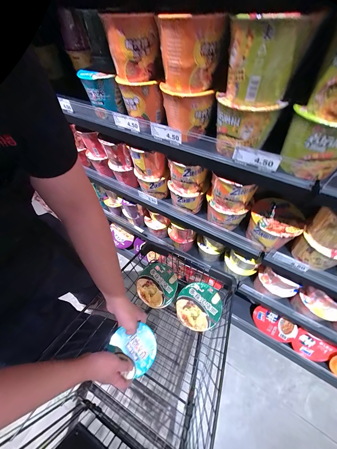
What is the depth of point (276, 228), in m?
0.483
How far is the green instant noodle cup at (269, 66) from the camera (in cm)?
28.5
